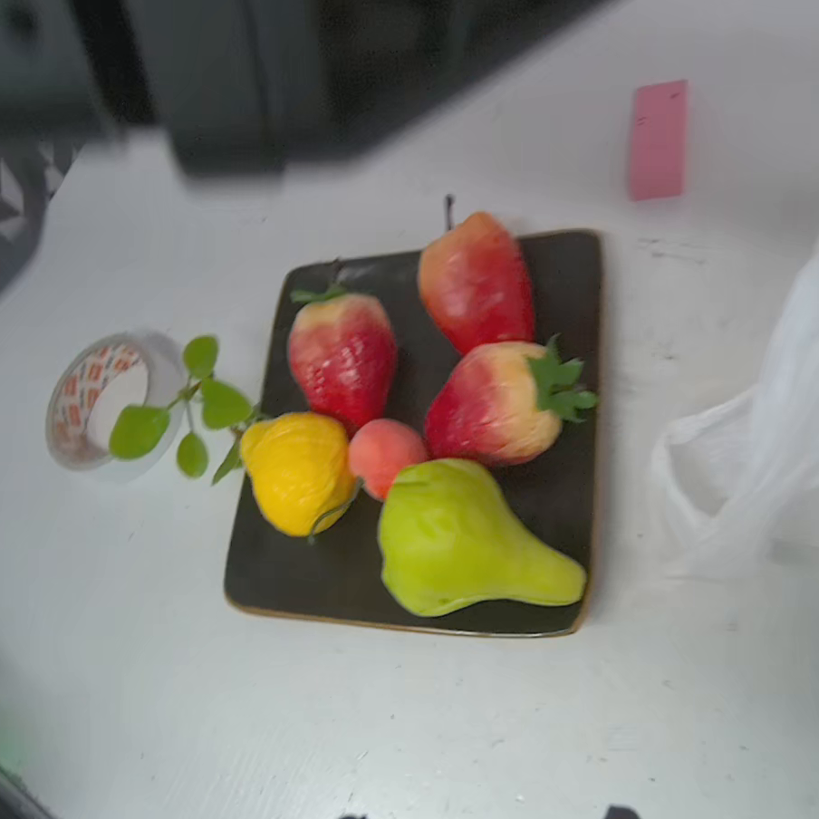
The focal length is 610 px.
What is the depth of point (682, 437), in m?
0.28
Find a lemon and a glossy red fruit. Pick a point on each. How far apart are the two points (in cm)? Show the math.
Lemon: at (293, 448), depth ≈ 30.1 cm
Glossy red fruit: at (474, 285), depth ≈ 29.6 cm
Gap in the image plane ≈ 11.6 cm
Depth gap = 30.1 - 29.6 = 0.5 cm
Straight-line distance = √(gap in the image plane² + depth gap²) = √(11.6² + 0.5²) = 11.6 cm
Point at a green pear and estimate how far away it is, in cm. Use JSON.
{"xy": [462, 554], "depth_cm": 24.2}
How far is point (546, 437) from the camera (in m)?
0.28
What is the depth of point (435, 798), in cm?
28.1
